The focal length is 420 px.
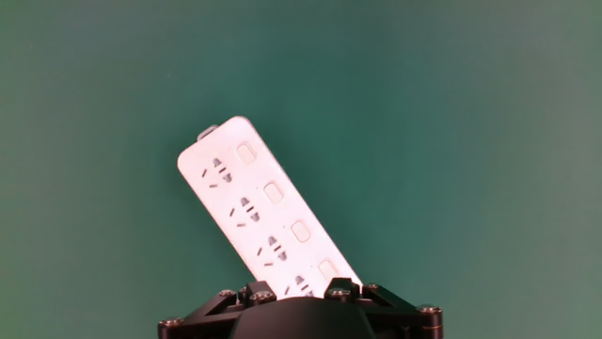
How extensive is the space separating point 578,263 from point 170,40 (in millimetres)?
449

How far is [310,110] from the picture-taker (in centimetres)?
40.6

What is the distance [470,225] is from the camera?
41.5cm

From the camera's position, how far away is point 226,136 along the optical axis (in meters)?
0.373

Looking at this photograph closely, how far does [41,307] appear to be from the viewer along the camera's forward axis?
0.388 metres

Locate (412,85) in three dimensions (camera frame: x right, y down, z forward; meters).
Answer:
(0.104, -0.087, 0.412)

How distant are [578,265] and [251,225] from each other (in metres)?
0.323

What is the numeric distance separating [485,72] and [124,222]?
0.373 metres

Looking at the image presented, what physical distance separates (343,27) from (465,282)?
0.894 feet

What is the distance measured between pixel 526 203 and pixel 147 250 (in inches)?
14.40

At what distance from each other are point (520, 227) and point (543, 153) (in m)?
0.077

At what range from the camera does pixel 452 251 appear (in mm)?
413

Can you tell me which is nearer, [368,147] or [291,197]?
[291,197]

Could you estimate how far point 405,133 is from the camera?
1.351 ft

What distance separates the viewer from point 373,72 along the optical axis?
1.345 feet

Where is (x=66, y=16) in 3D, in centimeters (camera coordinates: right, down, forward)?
(-21.9, -14.6, 39.2)

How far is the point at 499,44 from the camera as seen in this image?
41.8 cm

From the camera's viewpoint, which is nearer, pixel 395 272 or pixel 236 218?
pixel 236 218

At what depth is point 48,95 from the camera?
0.390 meters

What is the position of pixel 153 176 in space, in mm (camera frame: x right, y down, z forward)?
(-140, 1, 395)
